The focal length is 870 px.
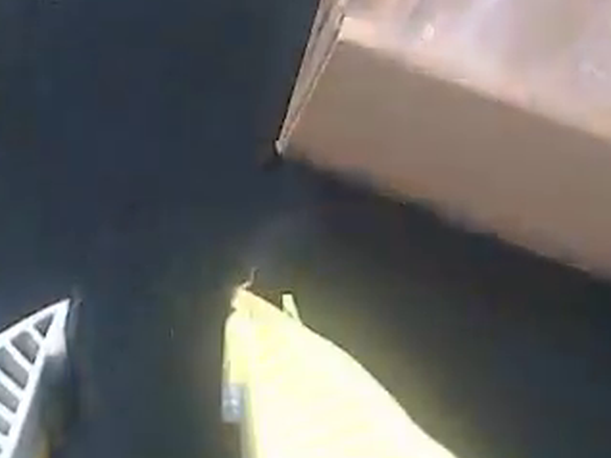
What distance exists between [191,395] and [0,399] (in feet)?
0.329

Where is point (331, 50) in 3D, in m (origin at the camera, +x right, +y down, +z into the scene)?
(0.007, -0.045, 0.222)

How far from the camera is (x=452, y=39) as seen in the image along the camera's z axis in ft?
0.969

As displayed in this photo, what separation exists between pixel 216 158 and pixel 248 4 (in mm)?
64

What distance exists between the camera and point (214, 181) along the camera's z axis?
0.237 meters

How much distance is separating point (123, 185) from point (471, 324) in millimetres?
97

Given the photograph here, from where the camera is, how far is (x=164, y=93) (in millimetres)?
247

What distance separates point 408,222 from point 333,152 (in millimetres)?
28

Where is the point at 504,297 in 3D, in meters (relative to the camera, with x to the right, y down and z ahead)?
(0.052, 0.018, 0.246)

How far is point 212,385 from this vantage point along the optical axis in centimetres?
20.8

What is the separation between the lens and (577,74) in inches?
12.11

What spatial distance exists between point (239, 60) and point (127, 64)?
1.37 inches

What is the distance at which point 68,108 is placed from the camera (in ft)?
0.771

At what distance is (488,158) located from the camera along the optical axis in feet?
0.789

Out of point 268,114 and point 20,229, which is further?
point 268,114

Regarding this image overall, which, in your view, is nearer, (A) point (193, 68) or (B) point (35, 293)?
(B) point (35, 293)

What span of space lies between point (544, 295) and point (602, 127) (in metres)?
0.050

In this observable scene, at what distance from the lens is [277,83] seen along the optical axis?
0.263m

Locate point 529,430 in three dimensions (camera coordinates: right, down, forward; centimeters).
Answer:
(5.3, 4.8, 22.8)

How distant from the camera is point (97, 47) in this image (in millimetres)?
249
